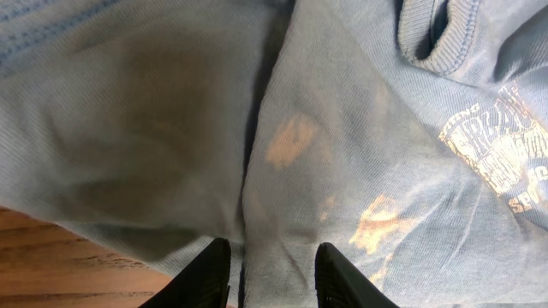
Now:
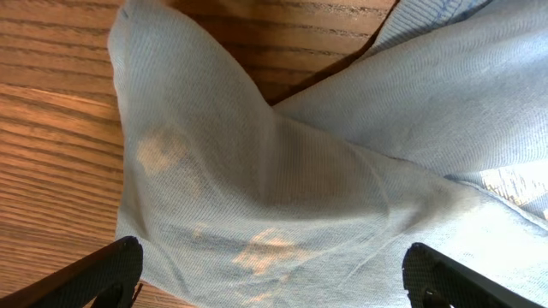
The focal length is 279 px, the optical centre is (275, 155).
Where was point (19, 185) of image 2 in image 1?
out of view
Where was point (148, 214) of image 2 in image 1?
moved
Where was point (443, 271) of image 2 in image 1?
on the gripper
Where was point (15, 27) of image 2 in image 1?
out of view
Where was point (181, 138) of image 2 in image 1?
moved
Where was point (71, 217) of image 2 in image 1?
out of view
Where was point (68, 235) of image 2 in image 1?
out of view
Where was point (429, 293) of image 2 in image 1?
on the gripper
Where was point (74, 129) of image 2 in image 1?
out of view
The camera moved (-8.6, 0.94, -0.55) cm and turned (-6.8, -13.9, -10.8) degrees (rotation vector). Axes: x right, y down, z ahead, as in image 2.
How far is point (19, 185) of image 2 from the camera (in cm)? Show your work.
In image 1: out of view, so can't triangulate
Estimated depth ≈ 12.7 cm
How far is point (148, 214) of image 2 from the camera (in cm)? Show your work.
In image 1: it moved, so can't triangulate
Estimated depth ≈ 9.2 cm
